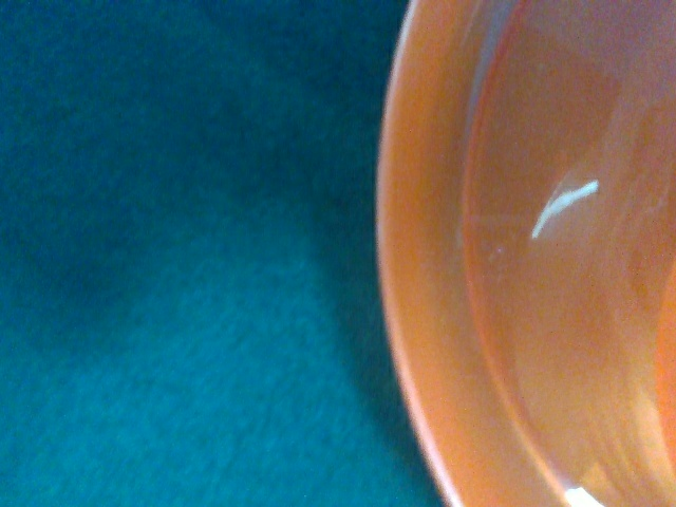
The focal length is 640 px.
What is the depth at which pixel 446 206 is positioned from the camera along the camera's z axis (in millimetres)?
107

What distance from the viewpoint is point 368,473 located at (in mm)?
112

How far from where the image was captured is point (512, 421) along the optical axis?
11.0 centimetres

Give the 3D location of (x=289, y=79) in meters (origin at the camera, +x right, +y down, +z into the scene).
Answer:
(-0.009, -0.030, 0.112)

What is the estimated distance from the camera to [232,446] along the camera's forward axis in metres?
0.11

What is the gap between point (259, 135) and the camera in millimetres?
112

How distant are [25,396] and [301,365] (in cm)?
4.8

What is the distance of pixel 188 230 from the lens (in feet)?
0.37

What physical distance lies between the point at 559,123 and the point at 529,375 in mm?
43

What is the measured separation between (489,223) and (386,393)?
35 millimetres

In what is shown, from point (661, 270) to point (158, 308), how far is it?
0.284 feet

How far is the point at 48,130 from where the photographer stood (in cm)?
11.3

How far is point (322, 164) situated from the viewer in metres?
0.11

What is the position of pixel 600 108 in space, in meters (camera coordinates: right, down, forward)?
(0.044, -0.025, 0.110)

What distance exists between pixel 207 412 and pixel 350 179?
48 mm

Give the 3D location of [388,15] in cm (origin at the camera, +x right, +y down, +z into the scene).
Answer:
(0.8, -4.1, 11.2)

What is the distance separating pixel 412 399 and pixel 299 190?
0.04 meters

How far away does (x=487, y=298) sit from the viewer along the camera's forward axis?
111 millimetres
